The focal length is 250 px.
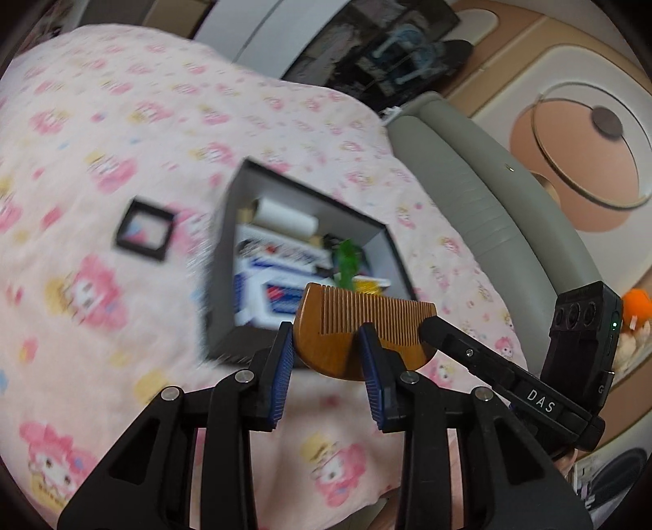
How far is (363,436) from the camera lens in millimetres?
271

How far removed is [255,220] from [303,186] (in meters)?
0.089

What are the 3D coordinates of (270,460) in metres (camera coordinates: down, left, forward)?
(0.203, 0.056, 0.198)

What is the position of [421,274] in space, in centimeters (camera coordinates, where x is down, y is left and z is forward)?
(2.1, -24.1, 58.8)

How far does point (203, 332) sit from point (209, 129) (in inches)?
17.16

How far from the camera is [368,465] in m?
0.239

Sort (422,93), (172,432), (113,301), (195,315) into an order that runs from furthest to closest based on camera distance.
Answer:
(422,93), (195,315), (113,301), (172,432)

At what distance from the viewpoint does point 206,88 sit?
534mm

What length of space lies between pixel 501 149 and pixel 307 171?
0.956 metres

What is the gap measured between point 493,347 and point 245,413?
2.215 ft

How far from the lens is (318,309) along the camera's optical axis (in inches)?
4.80

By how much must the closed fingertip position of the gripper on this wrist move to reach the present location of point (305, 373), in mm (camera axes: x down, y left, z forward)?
(103, 24, 169)

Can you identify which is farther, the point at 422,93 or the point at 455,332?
the point at 422,93

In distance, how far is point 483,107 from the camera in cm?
102.7

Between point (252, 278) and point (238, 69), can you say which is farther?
point (238, 69)

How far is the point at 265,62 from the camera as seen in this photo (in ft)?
4.500

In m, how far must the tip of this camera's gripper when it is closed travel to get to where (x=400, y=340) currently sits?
0.050

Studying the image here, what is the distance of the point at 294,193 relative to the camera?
0.368 metres

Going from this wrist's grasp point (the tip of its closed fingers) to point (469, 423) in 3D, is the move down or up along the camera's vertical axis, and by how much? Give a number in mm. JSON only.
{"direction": "down", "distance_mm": 17}

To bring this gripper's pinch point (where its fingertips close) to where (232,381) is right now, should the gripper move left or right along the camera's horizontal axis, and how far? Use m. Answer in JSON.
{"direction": "left", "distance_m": 0.030}

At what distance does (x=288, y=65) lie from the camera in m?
1.432

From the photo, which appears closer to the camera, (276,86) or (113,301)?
(113,301)

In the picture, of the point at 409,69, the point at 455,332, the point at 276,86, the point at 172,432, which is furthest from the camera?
the point at 409,69

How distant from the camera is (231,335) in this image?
18.7 centimetres

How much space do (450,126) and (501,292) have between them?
91.4 cm

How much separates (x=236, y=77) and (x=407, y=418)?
991 mm

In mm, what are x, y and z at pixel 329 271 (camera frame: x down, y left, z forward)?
(9, -8, 384)
